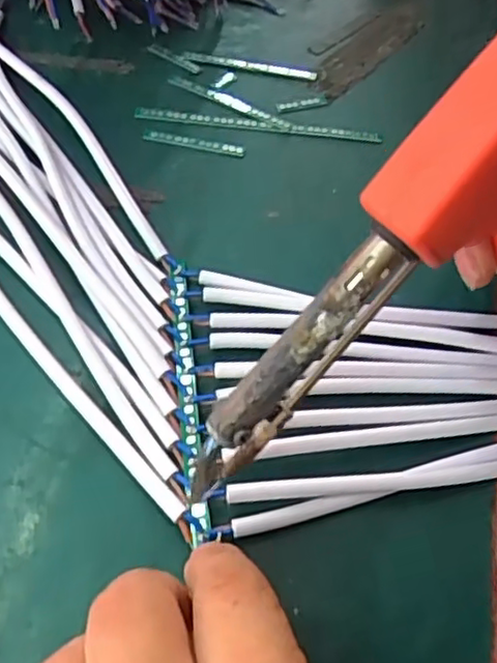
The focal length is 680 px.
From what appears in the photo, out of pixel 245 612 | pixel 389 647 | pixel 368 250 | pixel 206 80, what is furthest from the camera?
pixel 206 80

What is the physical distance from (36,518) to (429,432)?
0.146 meters

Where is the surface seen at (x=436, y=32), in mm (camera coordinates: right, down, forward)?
(124, -198, 425)

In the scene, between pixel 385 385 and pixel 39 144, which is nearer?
pixel 385 385

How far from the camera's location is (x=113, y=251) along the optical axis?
30.8cm

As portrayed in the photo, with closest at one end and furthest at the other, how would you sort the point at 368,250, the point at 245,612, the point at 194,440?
the point at 245,612 < the point at 368,250 < the point at 194,440

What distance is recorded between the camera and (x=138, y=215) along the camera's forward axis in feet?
1.072

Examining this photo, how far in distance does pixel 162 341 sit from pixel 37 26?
25.4cm

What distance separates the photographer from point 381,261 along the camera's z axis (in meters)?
0.199

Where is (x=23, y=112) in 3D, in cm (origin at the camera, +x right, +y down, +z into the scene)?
(-11.8, -11.6, 36.0)

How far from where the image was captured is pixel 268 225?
0.328 meters

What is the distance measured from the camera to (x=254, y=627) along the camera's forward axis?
0.175m

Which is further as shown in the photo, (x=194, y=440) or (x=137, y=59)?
(x=137, y=59)

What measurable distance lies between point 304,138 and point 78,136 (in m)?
0.118

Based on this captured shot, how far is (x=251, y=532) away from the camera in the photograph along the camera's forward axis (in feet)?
0.798

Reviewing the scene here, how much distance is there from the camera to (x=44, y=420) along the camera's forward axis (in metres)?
0.270

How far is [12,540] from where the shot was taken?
250 mm

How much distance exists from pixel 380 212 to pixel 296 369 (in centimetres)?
5.3

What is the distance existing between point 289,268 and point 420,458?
4.08 inches

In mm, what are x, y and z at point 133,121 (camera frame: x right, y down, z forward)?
(-62, -114, 367)

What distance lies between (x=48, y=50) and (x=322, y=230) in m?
0.212

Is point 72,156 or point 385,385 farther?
point 72,156

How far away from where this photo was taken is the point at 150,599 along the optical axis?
186mm
